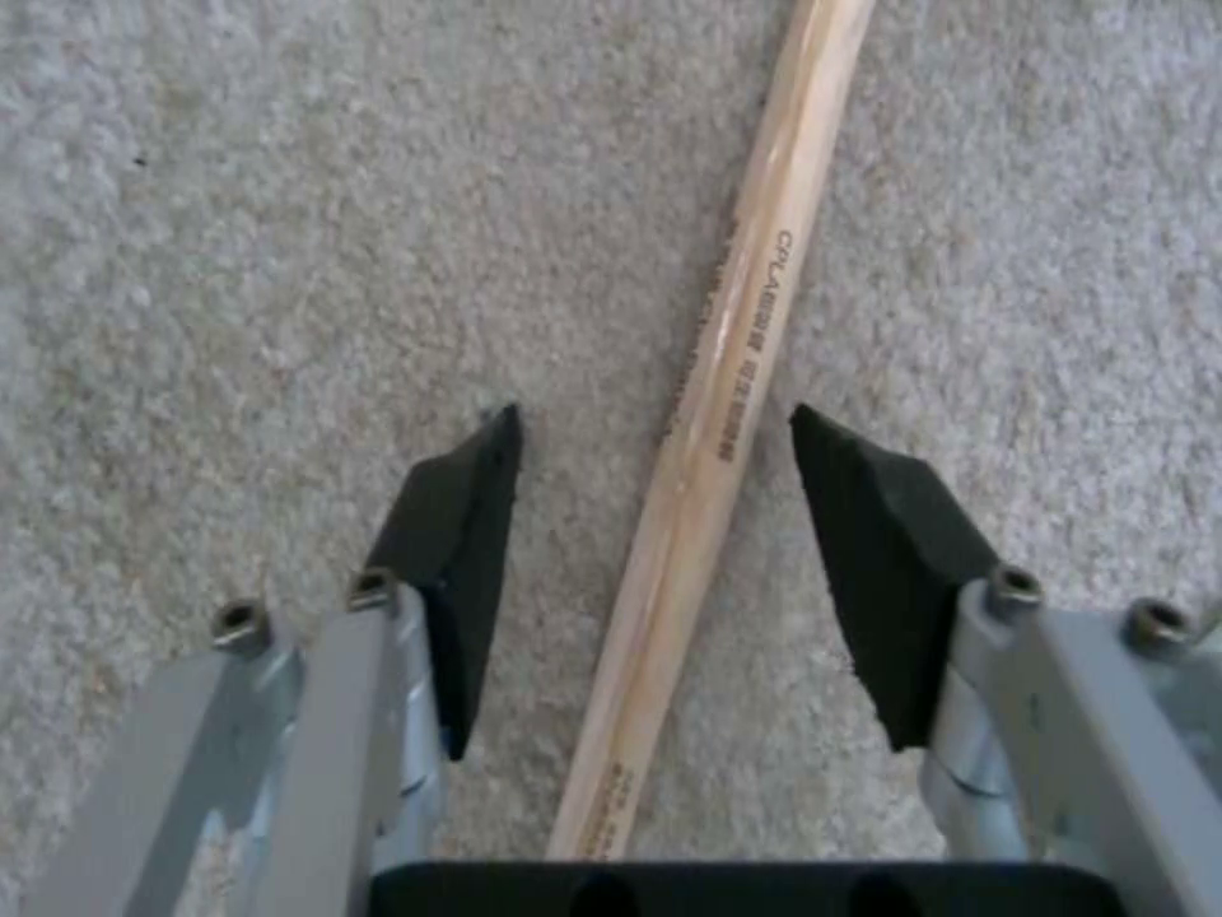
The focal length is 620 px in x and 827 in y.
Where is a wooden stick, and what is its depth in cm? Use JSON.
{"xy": [726, 383], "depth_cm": 12.7}
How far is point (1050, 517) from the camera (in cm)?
14.7
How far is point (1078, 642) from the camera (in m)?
0.070
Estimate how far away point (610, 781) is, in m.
0.126
